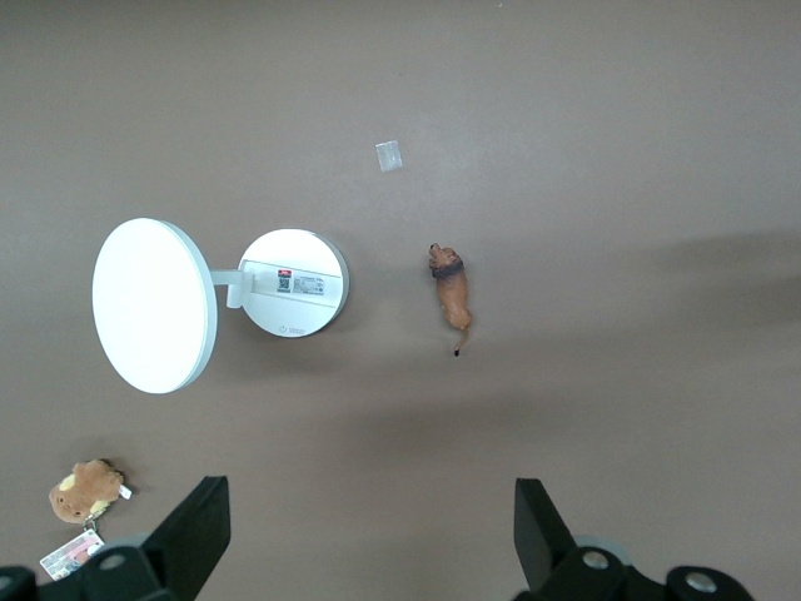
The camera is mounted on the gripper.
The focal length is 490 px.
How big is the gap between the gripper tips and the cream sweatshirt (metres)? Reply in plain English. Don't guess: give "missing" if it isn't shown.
missing
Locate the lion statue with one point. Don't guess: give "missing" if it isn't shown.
(449, 292)
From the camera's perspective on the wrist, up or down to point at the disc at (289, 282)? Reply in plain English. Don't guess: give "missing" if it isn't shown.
For the jaws to point directly at the disc at (289, 282), the camera frame direction is up.
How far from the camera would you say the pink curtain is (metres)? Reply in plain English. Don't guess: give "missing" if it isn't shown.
missing
